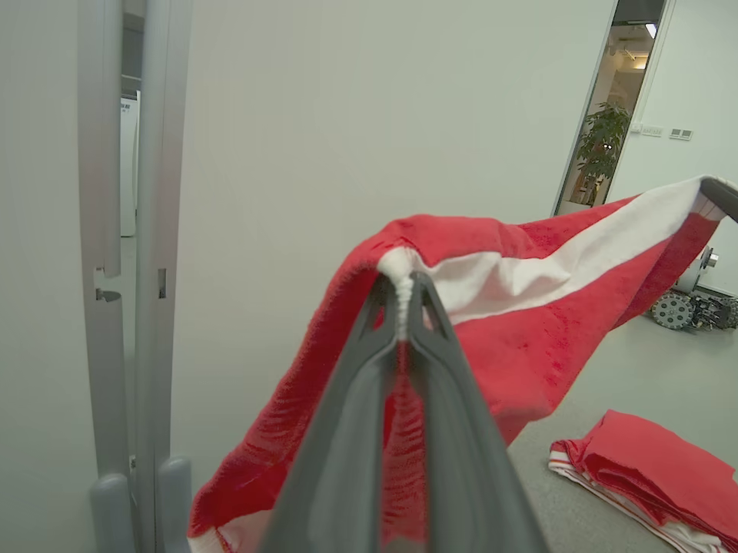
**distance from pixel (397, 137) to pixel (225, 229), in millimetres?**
I get 277 mm.

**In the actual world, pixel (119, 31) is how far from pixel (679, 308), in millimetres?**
roughly 2788 mm

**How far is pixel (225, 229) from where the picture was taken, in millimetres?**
It's 444 mm away.

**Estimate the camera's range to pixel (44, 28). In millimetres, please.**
Roughly 293 mm.

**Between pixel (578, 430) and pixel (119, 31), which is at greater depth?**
Pixel (578, 430).

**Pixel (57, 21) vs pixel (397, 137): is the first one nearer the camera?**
yes

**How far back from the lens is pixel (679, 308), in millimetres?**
Somewhere near 2119 mm.

